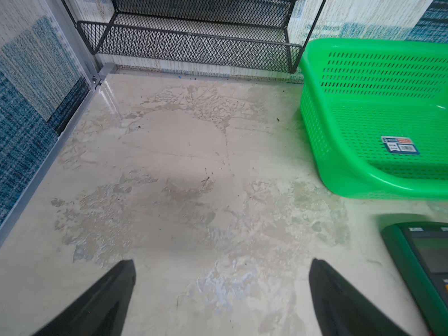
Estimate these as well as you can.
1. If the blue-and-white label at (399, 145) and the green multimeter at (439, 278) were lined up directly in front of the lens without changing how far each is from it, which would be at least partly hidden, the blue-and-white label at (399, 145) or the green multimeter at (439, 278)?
The blue-and-white label
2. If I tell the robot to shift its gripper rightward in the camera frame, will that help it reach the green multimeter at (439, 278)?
Yes
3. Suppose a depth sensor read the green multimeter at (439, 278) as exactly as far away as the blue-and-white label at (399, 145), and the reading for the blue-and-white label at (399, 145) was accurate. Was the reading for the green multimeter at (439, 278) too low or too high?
Too high
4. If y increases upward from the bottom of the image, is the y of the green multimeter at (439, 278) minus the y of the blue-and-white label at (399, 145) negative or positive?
Negative
